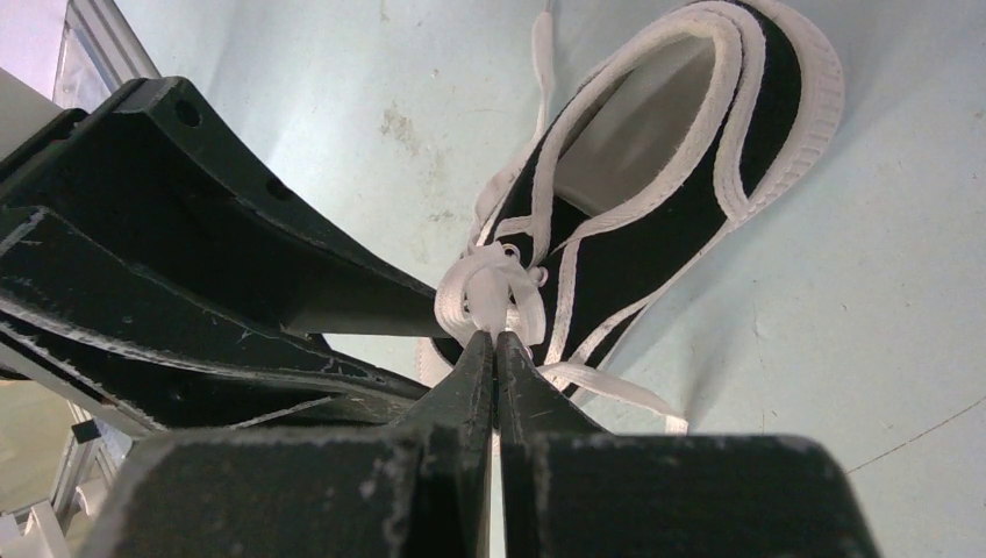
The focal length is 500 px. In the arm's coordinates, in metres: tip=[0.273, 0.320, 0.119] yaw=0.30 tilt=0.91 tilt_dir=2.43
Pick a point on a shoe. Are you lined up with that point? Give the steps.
Shoe: pixel (697, 124)
Where the gripper would land if it went straight down: (546, 319)
Offset right in the picture ≈ 0.048 m
Offset up in the picture ≈ 0.061 m
Picture right, in the arm's axes = (cos(yaw), sin(yaw)) = (cos(0.30), sin(0.30)) = (0.955, 0.296)
Picture up, in the arm's axes = (-sin(yaw), cos(yaw)) = (-0.296, 0.955)
Move = offset right × picture right + offset up × picture up = 0.048 × (0.955, 0.296) + 0.061 × (-0.296, 0.955) = (0.028, 0.072) m
New position = tip + move = (0.273, 0.320) + (0.028, 0.072) = (0.301, 0.392) m
Length of the move = √(0.028² + 0.072²) = 0.077 m
Lined up (within 0.02 m)? 0.077 ≥ 0.02, so no
